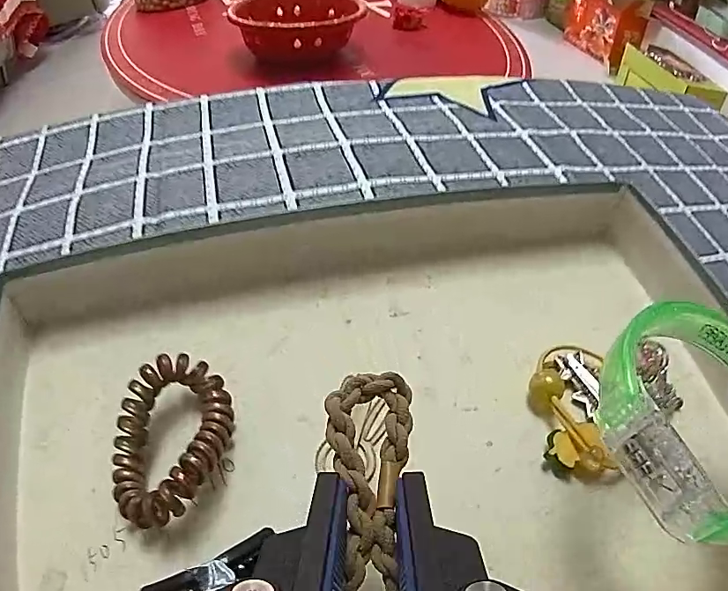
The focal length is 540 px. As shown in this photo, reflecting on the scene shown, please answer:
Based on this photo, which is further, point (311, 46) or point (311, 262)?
point (311, 46)

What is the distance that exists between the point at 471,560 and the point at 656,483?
0.213 ft

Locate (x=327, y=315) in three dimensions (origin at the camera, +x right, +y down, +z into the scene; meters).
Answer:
(-0.014, 0.008, 0.216)

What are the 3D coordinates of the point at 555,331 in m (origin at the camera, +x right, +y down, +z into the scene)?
(0.080, 0.014, 0.218)

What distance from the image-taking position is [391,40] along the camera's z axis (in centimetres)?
74.9

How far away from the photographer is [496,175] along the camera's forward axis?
300 millimetres

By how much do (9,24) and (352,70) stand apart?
1578 mm

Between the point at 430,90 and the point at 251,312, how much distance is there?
0.791 ft

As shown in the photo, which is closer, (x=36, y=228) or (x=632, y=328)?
(x=632, y=328)

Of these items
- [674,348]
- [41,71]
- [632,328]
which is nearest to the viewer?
[632,328]

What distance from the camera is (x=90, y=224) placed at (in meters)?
0.258

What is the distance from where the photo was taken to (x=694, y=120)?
39.4cm

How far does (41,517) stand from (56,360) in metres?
0.068

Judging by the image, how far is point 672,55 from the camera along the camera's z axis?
1691 mm

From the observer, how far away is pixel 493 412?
0.189 m

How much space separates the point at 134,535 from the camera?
0.494 feet

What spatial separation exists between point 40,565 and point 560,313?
22.6 centimetres

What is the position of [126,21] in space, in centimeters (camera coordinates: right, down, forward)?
(-43.7, -51.9, 85.2)

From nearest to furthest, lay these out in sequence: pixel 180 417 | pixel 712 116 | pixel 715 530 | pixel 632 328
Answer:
pixel 715 530
pixel 632 328
pixel 180 417
pixel 712 116

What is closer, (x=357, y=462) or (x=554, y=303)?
(x=357, y=462)

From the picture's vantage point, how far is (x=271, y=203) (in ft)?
0.890

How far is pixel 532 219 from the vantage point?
0.242 metres

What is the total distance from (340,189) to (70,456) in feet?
0.601
